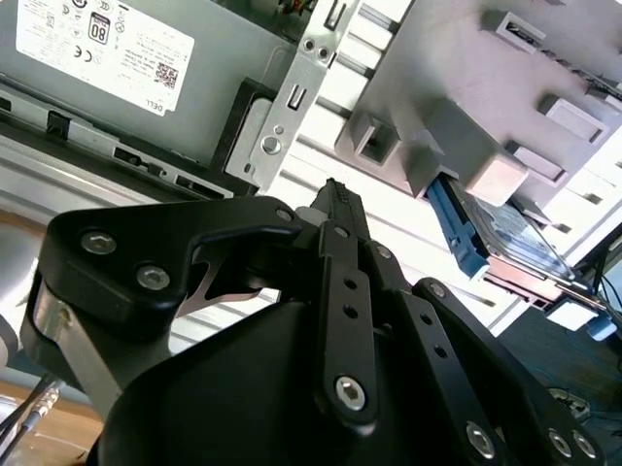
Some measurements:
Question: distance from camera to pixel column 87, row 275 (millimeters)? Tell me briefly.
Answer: Measured from the camera, pixel column 87, row 275 is 71 mm away.

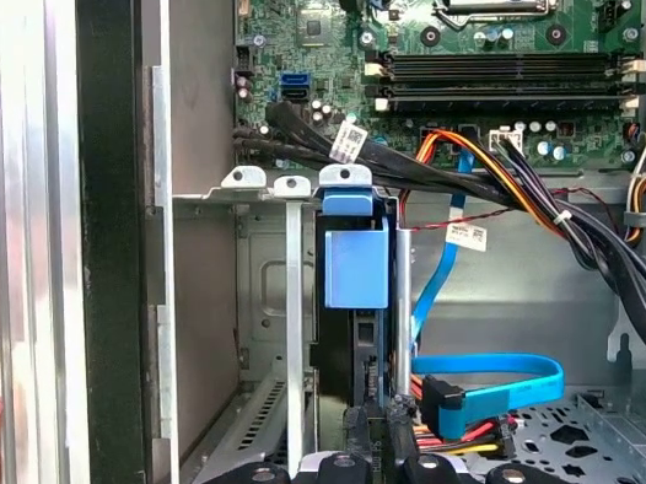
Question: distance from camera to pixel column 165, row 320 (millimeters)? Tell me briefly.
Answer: Measured from the camera, pixel column 165, row 320 is 161 mm away.

